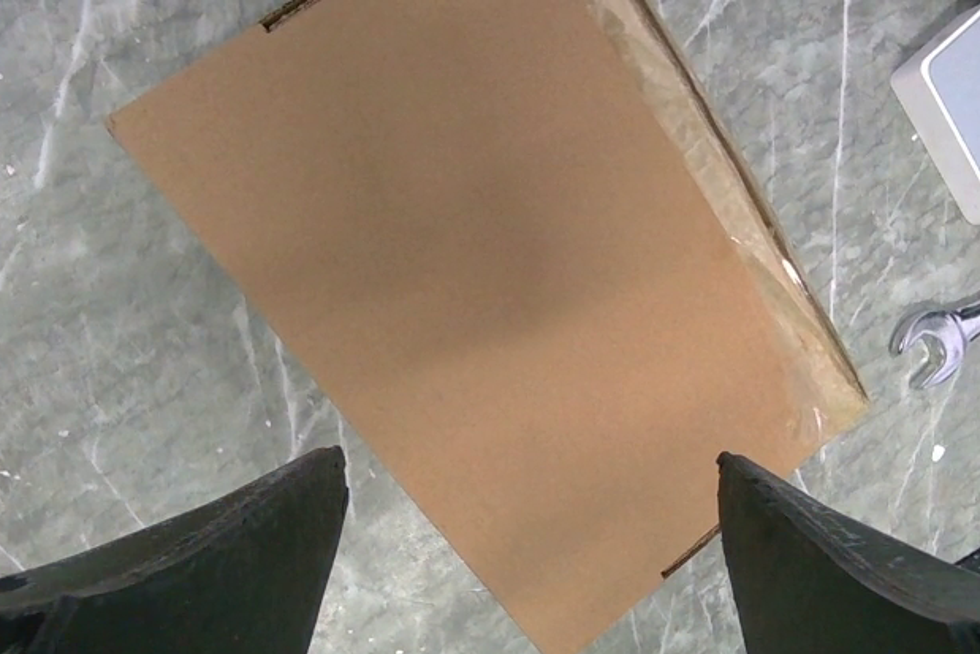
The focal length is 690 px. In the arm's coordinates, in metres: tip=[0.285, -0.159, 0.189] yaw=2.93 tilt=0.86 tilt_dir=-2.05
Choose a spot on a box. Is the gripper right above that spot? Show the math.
Box: at (412, 157)
Spot straight below the gripper: (454, 411)
Error right in the picture ≈ -0.016 m
Error up in the picture ≈ 0.092 m
Picture right, in the arm's axes = (cos(yaw), sin(yaw)) = (cos(2.93), sin(2.93)) = (-0.978, 0.210)
Picture up, in the arm's axes = (-sin(yaw), cos(yaw)) = (-0.210, -0.978)
Move = error right · picture right + error up · picture up = -0.016 · (-0.978, 0.210) + 0.092 · (-0.210, -0.978) = (-0.004, -0.093) m
Goal = tip + move = (0.285, -0.159) + (-0.004, -0.093) = (0.281, -0.252) m
Distance to move = √((-0.004)² + (-0.093)²) = 0.093 m
Lined up (within 0.02 m)? 0.093 ≥ 0.02, so no
